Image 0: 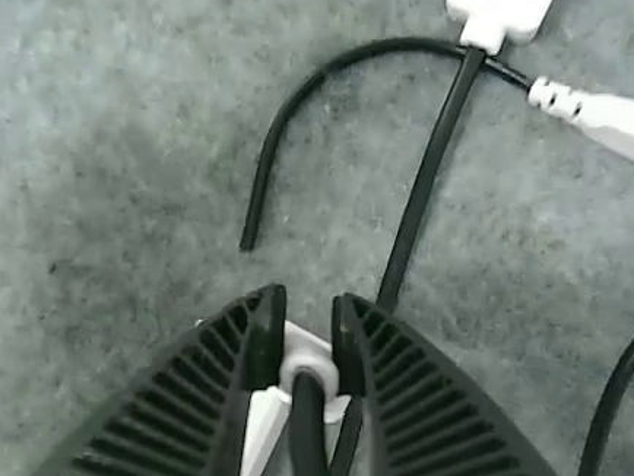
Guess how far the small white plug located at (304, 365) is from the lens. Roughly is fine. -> 12 cm
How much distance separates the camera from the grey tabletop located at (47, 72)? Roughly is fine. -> 21 cm
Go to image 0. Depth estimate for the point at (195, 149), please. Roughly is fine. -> 20 cm
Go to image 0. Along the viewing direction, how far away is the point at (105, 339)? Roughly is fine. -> 20 cm
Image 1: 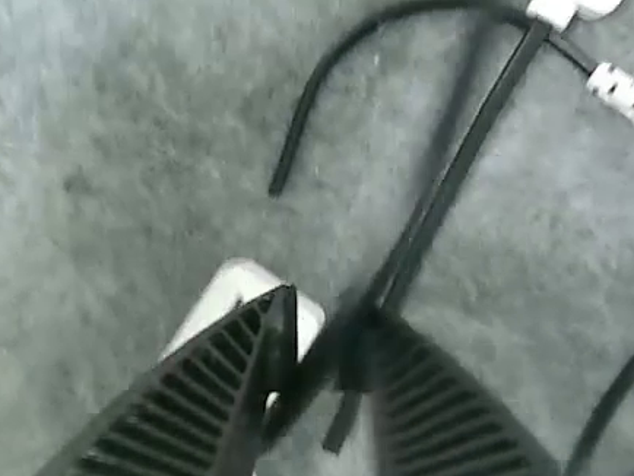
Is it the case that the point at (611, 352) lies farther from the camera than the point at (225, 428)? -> Yes
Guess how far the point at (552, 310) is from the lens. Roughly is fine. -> 18 cm
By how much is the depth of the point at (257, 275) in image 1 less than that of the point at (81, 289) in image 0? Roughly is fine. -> 3 cm
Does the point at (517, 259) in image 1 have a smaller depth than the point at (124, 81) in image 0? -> Yes
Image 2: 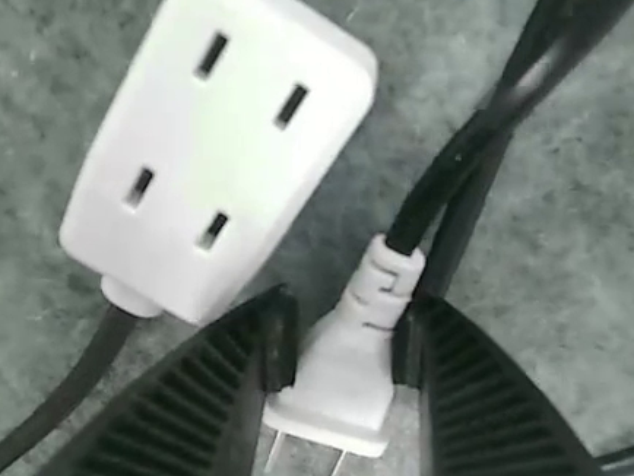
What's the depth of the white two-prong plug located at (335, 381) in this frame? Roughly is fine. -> 11 cm
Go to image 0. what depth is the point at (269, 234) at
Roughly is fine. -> 19 cm
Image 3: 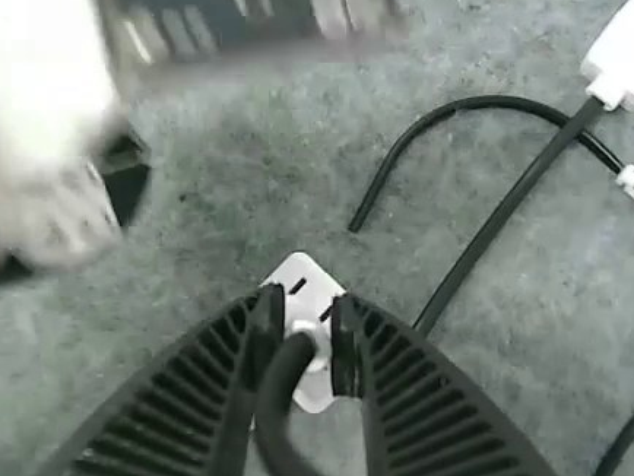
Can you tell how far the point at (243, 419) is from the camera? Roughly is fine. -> 10 cm
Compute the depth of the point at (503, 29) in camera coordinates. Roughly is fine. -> 24 cm
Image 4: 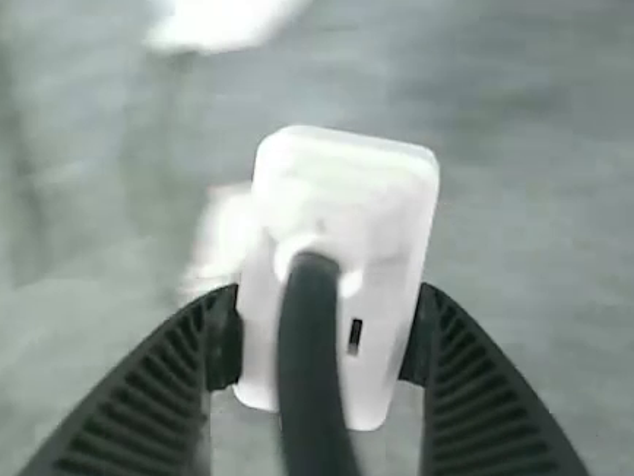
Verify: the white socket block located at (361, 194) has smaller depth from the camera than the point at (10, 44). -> Yes
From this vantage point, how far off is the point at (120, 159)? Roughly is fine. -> 22 cm
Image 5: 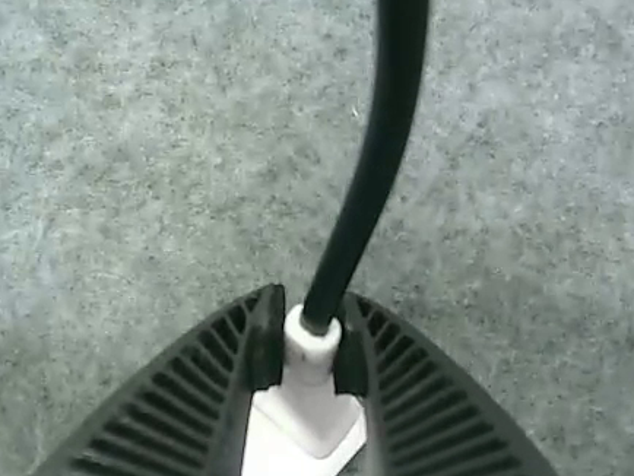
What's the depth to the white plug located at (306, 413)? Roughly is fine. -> 13 cm
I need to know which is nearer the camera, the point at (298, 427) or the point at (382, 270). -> The point at (298, 427)
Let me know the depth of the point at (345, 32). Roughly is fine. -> 19 cm
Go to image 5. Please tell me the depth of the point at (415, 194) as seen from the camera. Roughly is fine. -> 18 cm
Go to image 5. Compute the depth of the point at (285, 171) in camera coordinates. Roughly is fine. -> 19 cm
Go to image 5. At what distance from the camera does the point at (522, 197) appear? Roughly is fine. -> 17 cm
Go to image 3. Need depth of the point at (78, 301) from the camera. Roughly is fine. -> 22 cm
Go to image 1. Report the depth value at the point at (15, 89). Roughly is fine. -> 19 cm
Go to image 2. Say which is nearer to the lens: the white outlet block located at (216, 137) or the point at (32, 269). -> The white outlet block located at (216, 137)
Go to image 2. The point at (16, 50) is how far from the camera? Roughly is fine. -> 11 cm
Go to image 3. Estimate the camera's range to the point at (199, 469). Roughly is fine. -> 8 cm
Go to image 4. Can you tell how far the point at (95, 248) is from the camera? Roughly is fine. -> 22 cm
